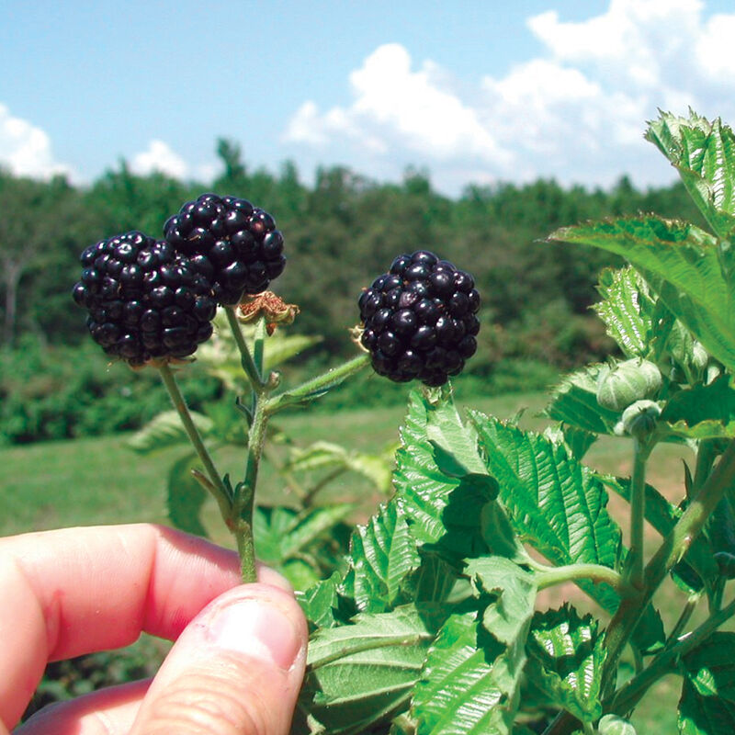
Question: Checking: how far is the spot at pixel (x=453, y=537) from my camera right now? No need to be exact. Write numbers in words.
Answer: nineteen centimetres

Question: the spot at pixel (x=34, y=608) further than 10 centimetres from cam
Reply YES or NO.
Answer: YES

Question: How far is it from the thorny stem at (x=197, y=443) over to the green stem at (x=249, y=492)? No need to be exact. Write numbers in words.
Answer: one centimetre

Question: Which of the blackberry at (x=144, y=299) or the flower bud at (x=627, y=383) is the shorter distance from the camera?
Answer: the flower bud

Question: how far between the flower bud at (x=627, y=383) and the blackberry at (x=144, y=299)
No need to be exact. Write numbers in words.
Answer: eight centimetres

